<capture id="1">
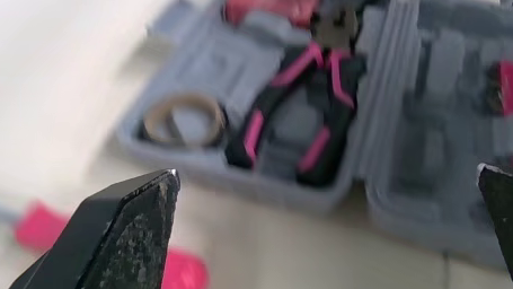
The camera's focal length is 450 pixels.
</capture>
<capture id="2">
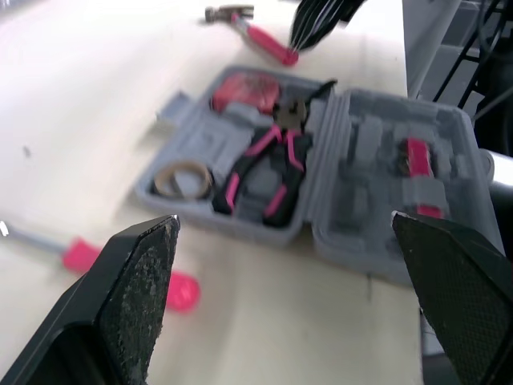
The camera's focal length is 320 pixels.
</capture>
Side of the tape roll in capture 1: left.
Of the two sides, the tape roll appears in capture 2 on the left.
